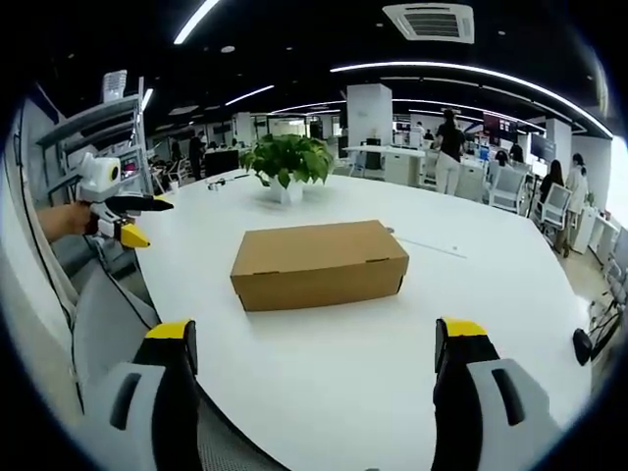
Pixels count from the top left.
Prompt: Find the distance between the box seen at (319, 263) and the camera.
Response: 0.32 m

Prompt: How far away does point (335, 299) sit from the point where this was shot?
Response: 0.35 m

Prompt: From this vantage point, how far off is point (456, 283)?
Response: 0.37 m

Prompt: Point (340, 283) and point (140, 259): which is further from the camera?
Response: Point (140, 259)

